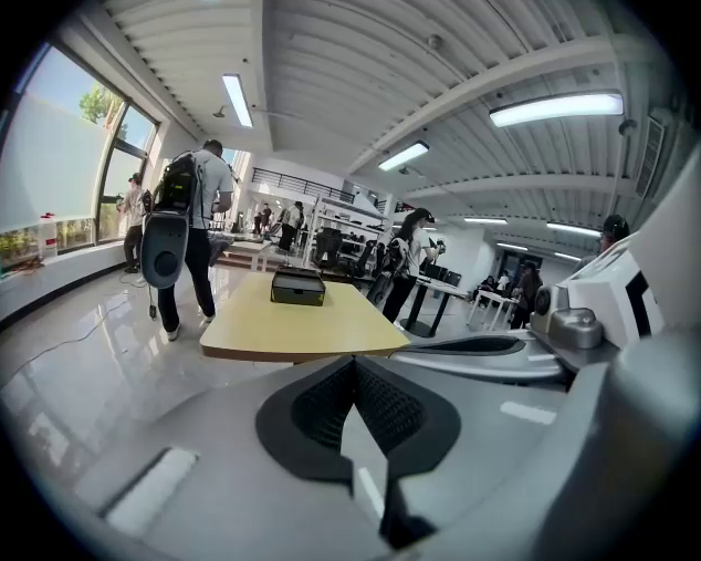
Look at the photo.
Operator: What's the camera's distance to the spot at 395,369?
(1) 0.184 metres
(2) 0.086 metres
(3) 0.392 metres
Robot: 2
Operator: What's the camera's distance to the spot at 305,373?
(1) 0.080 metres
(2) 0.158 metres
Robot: 1
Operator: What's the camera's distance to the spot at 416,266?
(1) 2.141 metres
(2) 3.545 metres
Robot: 1
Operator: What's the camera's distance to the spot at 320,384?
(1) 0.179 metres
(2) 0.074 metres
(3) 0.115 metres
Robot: 2
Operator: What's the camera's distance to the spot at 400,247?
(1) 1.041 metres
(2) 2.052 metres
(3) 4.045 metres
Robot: 2
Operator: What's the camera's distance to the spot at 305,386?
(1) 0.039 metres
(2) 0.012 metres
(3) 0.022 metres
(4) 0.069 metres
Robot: 4
